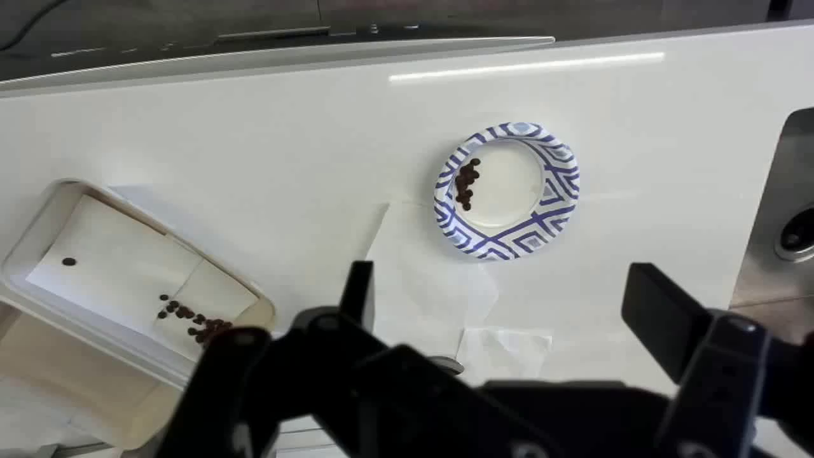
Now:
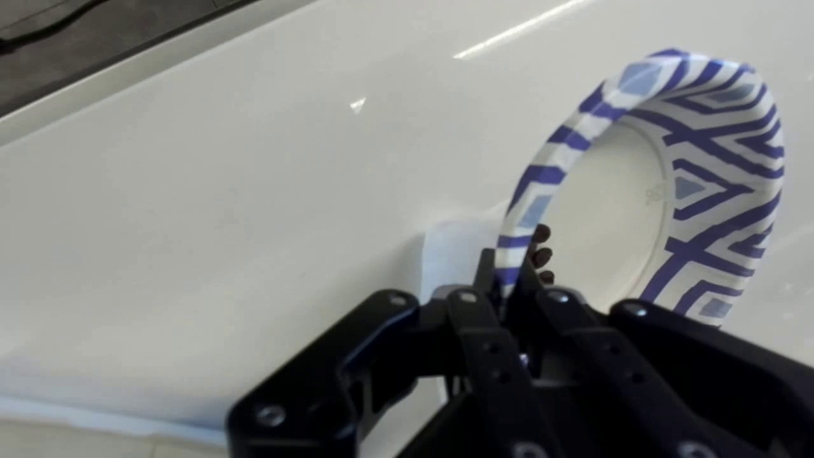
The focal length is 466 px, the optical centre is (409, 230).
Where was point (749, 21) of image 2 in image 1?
[615, 155]
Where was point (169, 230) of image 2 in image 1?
[256, 152]
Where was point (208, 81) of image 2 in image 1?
[306, 86]
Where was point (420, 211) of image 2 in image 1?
[392, 192]
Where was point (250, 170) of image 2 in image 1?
[310, 137]
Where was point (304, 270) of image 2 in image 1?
[318, 200]
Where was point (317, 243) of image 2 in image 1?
[330, 188]
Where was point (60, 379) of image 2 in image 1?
[167, 208]
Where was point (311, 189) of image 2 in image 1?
[338, 158]
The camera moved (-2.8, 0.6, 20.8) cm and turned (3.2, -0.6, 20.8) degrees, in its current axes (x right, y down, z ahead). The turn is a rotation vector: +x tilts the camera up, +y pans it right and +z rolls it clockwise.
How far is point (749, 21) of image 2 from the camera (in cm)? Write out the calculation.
Same point in image 1: (615, 155)
Lens distortion: small
Without the rotation = (615, 155) rotated by (-3.2, 0.6, -20.8) degrees = (583, 112)
Disparity in x = 583 − 749 = -166 px
Pixels from centre = 583 − 409 = 174 px
Depth = (focal length × move right − pixels from centre × move ahead) / disparity = (466 × (-2.8) − 174 × 20.8) / (-166) = (-1304.8 − 3619.2) / (-166) = -4924 / (-166) = 29.7 cm
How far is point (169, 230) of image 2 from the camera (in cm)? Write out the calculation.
Same point in image 1: (256, 152)
Lens distortion: small
Without the rotation = (256, 152) rotated by (-3.2, 0.6, -20.8) degrees = (249, 236)
Disparity in x = 249 − 169 = 80 px
Pixels from centre = 249 − 409 = -160 px
Depth = (focal length × move right − pixels from centre × move ahead) / disparity = (466 × (-2.8) − (-160) × 20.8) / 80 = (-1304.8 − (-3328)) / 80 = 2023.2 / 80 = 25.3 cm
